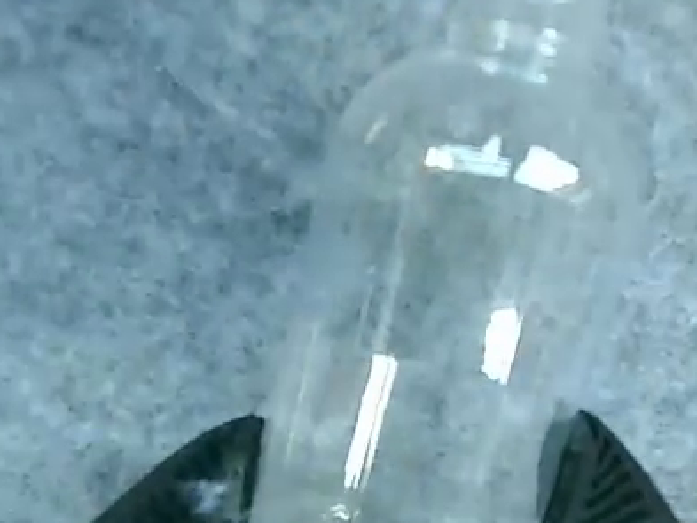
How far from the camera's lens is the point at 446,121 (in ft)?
0.40

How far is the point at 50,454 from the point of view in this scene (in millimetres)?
137

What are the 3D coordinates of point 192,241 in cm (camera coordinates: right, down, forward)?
(-2.5, -0.3, 13.0)

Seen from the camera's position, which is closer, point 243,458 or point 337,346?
point 243,458

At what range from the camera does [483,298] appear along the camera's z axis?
12.6cm

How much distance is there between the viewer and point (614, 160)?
0.13m

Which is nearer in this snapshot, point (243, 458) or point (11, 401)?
point (243, 458)

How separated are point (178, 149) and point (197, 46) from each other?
16 mm

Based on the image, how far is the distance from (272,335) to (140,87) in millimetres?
44

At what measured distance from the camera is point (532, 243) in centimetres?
12.5

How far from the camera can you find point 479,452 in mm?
133

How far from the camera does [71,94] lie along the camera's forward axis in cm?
12.5

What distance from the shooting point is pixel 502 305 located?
12.7 cm

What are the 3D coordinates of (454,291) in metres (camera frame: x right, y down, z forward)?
(0.017, 0.005, 0.125)

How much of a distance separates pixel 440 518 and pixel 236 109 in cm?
7.6

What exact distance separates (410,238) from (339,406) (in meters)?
0.03

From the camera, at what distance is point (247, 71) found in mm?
125

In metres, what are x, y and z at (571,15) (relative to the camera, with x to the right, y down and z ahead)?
(0.035, -0.039, 0.126)

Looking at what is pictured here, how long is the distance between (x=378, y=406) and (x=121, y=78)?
6.5 centimetres
